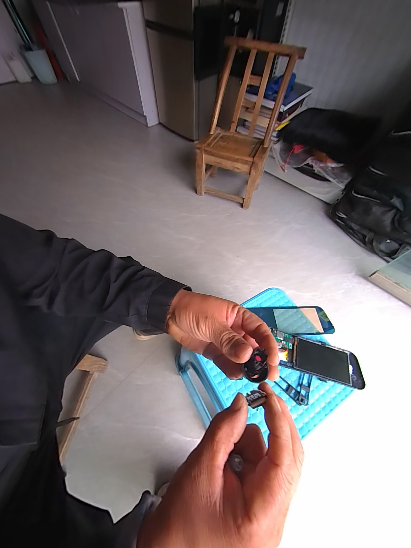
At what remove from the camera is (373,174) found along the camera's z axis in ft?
3.211

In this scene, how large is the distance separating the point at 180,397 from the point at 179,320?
2.151ft

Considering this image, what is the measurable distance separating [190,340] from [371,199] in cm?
125.5

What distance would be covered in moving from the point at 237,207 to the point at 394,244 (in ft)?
2.945

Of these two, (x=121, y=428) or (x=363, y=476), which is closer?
(x=121, y=428)

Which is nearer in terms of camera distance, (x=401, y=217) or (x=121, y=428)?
(x=121, y=428)

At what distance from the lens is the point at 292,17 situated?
0.939m

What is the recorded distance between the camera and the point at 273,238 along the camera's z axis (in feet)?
3.884

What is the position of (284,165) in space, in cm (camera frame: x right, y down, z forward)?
(51.9, -71.2, 125.2)

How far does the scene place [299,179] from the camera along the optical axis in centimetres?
132.1

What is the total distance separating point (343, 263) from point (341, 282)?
13.8 centimetres

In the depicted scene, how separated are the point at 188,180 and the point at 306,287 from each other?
1126 millimetres

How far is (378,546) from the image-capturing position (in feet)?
2.385

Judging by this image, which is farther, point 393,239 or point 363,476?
point 393,239

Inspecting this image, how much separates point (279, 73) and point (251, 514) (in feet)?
5.635

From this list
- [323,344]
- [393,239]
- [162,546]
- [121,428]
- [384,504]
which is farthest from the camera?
[393,239]

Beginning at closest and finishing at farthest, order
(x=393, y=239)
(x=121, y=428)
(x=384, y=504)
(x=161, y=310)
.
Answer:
(x=161, y=310), (x=121, y=428), (x=384, y=504), (x=393, y=239)

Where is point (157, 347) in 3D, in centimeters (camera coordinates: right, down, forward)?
(-20.9, 32.4, 83.7)

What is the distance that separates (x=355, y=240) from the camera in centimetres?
113.6

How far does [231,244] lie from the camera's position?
1161 millimetres

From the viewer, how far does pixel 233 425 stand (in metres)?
0.159

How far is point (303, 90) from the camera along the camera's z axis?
1186mm

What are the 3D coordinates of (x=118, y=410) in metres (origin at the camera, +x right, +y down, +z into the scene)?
(-0.326, 0.511, 0.718)
